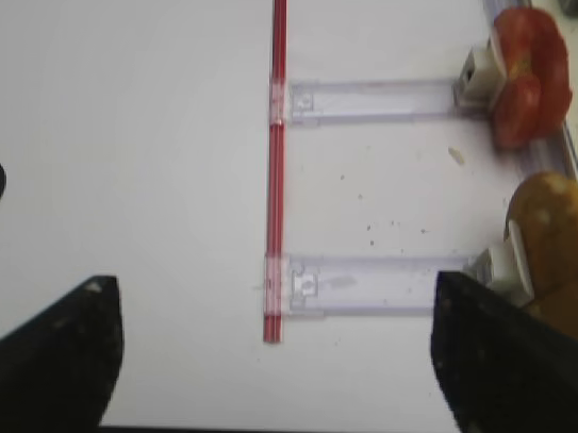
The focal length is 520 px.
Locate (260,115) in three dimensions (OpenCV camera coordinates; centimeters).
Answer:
(-2.1, -7.4, 37.9)

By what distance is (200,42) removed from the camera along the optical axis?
0.413 m

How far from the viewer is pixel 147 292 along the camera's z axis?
1.084ft

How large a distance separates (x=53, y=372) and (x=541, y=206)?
241 millimetres

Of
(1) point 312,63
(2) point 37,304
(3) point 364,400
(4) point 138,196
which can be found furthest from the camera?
(1) point 312,63

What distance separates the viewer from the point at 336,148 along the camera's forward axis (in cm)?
36.4

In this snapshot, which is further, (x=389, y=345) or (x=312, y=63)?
(x=312, y=63)

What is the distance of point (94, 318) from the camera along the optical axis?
0.106 m

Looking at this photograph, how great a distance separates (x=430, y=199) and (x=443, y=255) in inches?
1.53

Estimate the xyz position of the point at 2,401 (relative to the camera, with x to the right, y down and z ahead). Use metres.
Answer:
(-0.040, 0.026, 0.073)

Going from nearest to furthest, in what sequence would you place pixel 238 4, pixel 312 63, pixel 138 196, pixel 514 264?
pixel 514 264 → pixel 138 196 → pixel 312 63 → pixel 238 4

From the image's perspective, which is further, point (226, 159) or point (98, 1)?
point (98, 1)

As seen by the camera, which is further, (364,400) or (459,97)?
(459,97)

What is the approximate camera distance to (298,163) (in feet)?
1.185

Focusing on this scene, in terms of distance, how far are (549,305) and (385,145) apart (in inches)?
5.95

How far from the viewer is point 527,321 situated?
3.70 inches

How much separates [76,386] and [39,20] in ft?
1.396

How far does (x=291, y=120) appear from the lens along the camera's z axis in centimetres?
37.6

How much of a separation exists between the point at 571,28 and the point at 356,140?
0.617ft

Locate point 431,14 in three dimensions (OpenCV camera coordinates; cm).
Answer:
(11.2, -16.0, 41.0)

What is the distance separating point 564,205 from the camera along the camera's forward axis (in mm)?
243

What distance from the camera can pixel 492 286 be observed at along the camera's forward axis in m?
0.283

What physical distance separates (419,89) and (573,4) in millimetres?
133
